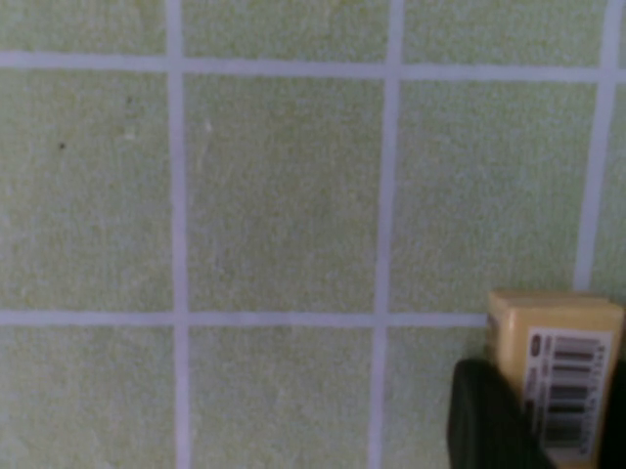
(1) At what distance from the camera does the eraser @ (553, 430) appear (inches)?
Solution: The range from the camera to the eraser @ (553, 430) is 4.5 in.
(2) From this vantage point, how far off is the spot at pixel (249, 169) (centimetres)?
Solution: Seen from the camera, the spot at pixel (249, 169) lies at a depth of 11.1 cm.
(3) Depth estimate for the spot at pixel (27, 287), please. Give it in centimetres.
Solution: In camera coordinates, the spot at pixel (27, 287) has a depth of 11.3 cm.
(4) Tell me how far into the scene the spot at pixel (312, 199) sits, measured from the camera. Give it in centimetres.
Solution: The spot at pixel (312, 199) appears at a camera distance of 11.3 cm.
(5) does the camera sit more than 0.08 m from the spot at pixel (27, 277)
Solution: yep
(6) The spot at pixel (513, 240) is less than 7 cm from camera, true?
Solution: nope
